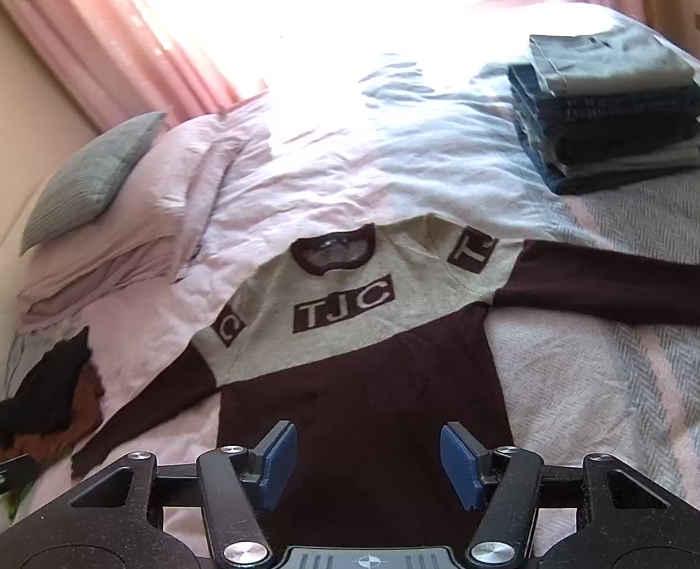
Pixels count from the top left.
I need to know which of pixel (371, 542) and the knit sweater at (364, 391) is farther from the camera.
The knit sweater at (364, 391).
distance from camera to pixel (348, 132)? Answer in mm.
884mm.
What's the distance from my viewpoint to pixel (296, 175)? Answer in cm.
85.0cm.
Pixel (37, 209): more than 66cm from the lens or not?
Yes.
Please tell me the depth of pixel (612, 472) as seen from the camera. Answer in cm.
7.2cm.
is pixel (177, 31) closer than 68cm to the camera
No.
